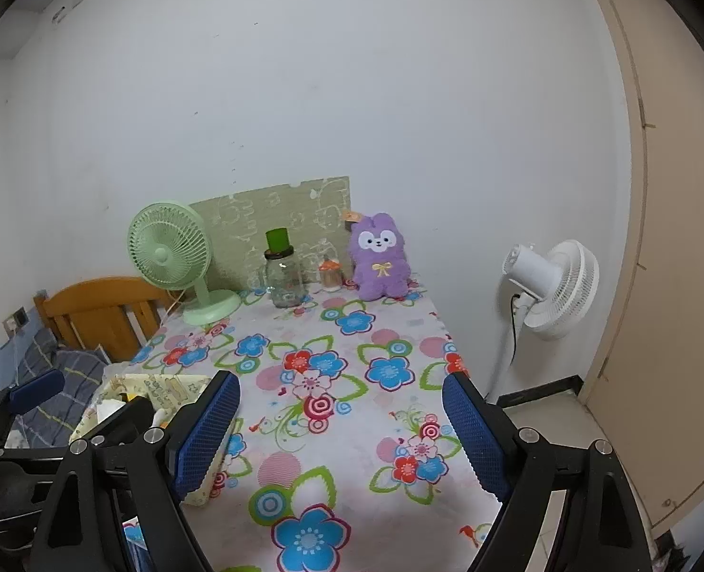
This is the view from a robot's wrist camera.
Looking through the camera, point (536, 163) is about 693 millimeters away.
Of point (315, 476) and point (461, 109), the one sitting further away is point (461, 109).
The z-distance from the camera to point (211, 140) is 648 millimeters.
